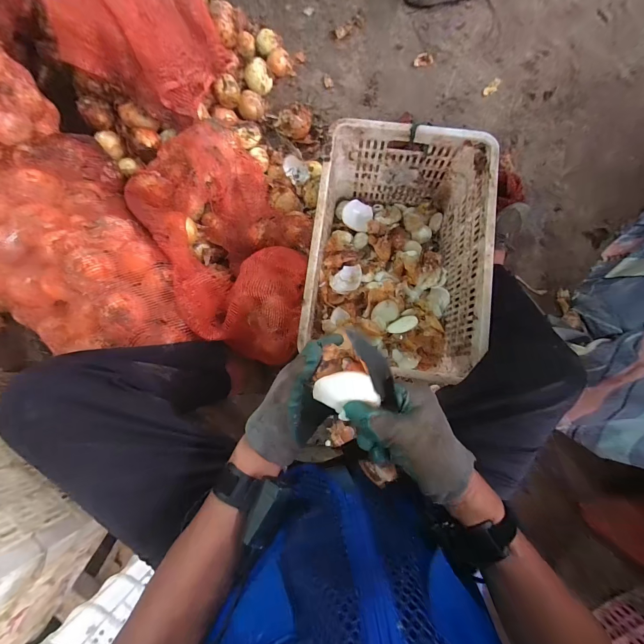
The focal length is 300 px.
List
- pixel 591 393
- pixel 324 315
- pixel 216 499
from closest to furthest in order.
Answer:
1. pixel 216 499
2. pixel 324 315
3. pixel 591 393

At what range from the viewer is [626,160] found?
976 mm

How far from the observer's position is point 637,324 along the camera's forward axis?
0.841 m

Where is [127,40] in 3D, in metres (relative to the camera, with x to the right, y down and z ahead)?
(-0.462, -0.669, 0.713)

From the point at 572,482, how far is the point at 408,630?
878 mm

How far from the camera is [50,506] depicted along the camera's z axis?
55.9 centimetres

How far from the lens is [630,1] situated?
990 mm

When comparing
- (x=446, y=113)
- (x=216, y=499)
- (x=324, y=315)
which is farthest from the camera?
(x=446, y=113)

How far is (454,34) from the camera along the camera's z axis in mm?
990

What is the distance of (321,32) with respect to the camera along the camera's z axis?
101.3cm

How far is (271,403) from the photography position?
37.0cm

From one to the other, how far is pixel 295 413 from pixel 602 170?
1306mm

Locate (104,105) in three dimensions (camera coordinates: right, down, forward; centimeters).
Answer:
(-62.5, -62.2, 86.2)

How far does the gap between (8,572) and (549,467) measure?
114.6 cm

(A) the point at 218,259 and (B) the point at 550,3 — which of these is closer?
(A) the point at 218,259

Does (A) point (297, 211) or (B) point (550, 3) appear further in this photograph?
(B) point (550, 3)

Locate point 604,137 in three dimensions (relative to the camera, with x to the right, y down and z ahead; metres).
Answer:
(0.916, -0.601, 0.975)

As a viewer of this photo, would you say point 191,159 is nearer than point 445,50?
Yes

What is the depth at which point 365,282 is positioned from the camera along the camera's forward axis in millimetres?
756

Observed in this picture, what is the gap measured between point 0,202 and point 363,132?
817 millimetres

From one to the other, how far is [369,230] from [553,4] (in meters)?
1.090

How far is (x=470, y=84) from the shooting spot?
96.7cm

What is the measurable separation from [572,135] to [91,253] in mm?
1363
